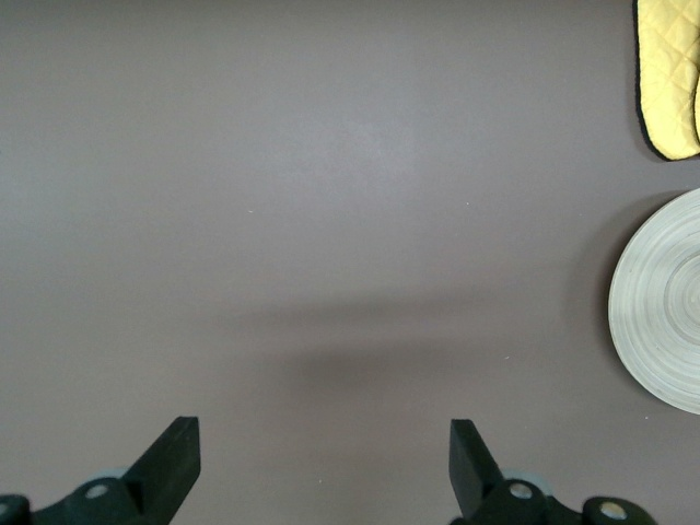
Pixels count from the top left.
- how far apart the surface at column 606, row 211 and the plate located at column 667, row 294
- ~13.0 cm
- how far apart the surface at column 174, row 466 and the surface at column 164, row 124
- ~50.9 cm
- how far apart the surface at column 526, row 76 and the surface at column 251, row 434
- ~59.2 cm
